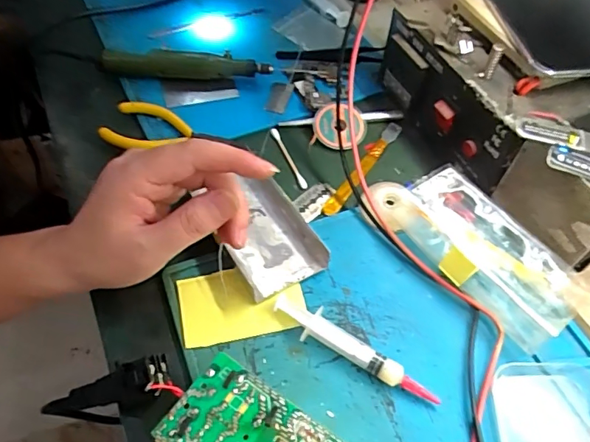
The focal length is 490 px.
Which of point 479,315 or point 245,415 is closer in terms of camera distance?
point 245,415

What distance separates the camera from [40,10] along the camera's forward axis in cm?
52.8

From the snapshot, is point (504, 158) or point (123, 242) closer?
point (123, 242)

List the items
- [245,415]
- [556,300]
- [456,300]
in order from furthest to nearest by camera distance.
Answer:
1. [456,300]
2. [556,300]
3. [245,415]

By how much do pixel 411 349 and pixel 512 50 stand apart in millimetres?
214

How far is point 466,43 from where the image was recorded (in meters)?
0.36

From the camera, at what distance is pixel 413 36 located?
396 mm

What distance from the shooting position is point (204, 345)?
31.5cm

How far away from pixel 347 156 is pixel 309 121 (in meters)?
0.05

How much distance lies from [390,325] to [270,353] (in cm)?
8.2

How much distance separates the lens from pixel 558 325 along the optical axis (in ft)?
0.97

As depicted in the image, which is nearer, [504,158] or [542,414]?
[542,414]

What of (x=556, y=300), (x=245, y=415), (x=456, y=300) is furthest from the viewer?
(x=456, y=300)

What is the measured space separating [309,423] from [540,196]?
0.22 metres

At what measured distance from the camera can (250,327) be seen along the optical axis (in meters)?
0.32

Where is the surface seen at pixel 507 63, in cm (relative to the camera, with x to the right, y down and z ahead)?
(15.3, -11.3, 35.1)

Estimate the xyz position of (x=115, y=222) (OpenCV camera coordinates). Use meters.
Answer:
(-0.099, 0.001, 0.275)

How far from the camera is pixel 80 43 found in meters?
0.48

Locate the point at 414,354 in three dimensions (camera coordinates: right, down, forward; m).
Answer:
(0.077, 0.087, 0.318)

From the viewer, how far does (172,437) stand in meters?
0.26

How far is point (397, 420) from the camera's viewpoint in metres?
0.29

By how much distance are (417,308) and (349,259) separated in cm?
5.9

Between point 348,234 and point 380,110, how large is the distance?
144mm
